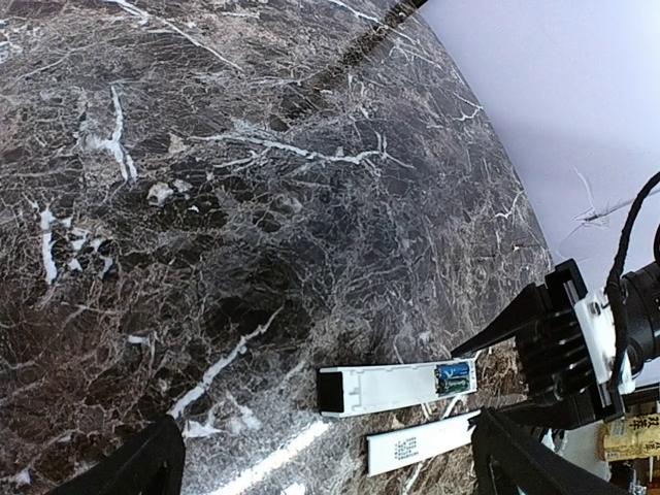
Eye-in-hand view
The range from the camera to the spot at (57, 223) is 15 cm.
The distance from the spot at (66, 284) to the spot at (264, 382) is 12 cm.
The spot at (594, 431) sits 52 cm from the camera.
The distance from the camera to the spot at (517, 52) is 56 cm.
The estimated distance from the spot at (594, 431) to the spot at (517, 52) is 80 cm.
The range from the camera to the spot at (66, 284) is 14 cm.
From the spot at (223, 383) to the spot at (564, 135) it is 70 cm.
